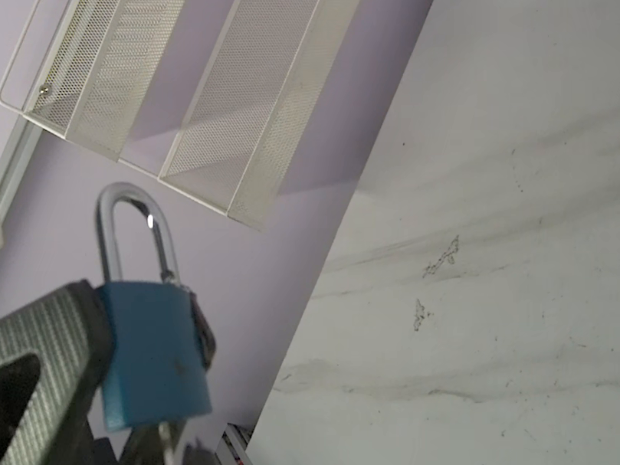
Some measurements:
The camera is separated from the thin silver key at (x=167, y=437) by 99 millimetres.
From the lens, the padlock at (x=154, y=359) is about 97 millimetres away.
Measured from the camera, the point at (x=423, y=417) is 488 millimetres away.
Looking at the point at (x=271, y=433) and the point at (x=544, y=329), the one further back is the point at (x=271, y=433).
Checking the point at (x=430, y=459) against the point at (x=465, y=84), the one with less depth is the point at (x=430, y=459).
From the camera's viewpoint, the closer of the point at (x=605, y=180) and the point at (x=83, y=198) is the point at (x=605, y=180).
